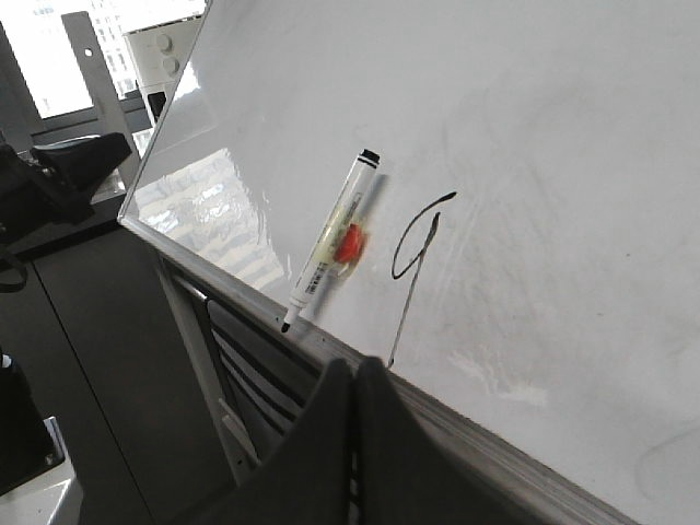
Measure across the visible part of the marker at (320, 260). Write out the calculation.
True span: about 13.7 cm
Endpoints: (286, 332), (373, 152)
Span in the image = sqrt((373 - 286)^2 + (332 - 152)^2) = 200 px
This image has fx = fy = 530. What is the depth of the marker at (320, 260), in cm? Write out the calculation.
Distance from the camera = focal length * true span / span in the image = 530 * 13.7 / 200 = 36.3 cm
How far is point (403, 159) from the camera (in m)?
0.365
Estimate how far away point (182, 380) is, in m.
1.261
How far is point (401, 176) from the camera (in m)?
0.359
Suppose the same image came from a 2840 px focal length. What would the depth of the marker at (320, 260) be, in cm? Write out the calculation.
Distance from the camera = focal length * true span / span in the image = 2840 * 13.7 / 200 = 194.5 cm
